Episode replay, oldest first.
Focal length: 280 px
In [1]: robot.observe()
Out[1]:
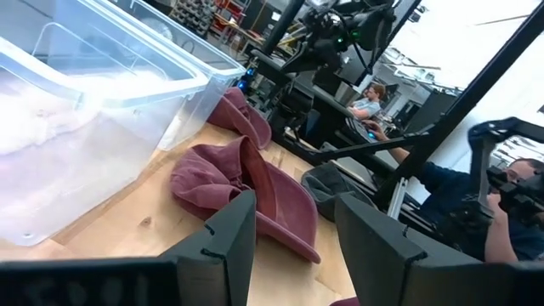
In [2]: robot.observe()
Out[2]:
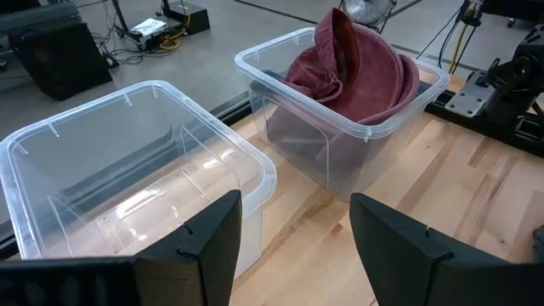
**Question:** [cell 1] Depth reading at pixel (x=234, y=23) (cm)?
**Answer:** approximately 417.9 centimeters

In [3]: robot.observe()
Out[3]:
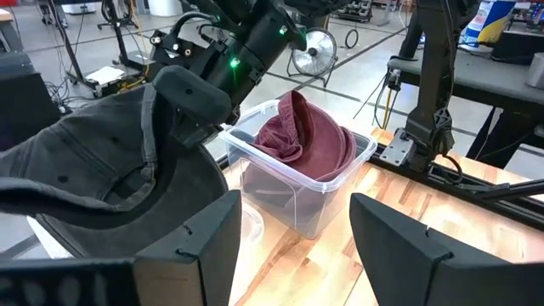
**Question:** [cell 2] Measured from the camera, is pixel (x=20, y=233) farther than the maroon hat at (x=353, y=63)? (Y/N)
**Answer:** N

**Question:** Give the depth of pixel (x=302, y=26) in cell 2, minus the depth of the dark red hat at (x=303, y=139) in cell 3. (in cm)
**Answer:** 265.8 centimeters

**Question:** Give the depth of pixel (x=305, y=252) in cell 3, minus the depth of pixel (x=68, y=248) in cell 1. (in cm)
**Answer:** 26.3 centimeters

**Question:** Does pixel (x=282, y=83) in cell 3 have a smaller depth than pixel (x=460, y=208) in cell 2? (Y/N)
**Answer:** N

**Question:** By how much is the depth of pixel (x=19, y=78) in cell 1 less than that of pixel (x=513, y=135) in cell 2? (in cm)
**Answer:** 29.7 centimeters

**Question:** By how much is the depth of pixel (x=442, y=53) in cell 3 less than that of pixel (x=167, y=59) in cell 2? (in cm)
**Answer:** 224.3 centimeters

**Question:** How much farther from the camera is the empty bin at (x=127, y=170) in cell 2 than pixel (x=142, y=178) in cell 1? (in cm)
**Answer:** 7.5 centimeters

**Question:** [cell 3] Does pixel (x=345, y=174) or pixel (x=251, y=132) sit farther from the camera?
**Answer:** pixel (x=251, y=132)

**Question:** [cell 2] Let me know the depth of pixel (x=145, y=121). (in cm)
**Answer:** approximately 38.4 centimeters

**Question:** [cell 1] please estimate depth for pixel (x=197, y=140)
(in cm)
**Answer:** approximately 49.6 centimeters

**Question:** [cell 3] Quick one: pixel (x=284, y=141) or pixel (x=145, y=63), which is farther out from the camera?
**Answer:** pixel (x=145, y=63)

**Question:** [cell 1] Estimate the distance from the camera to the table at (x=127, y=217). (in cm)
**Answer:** approximately 27.9 centimeters

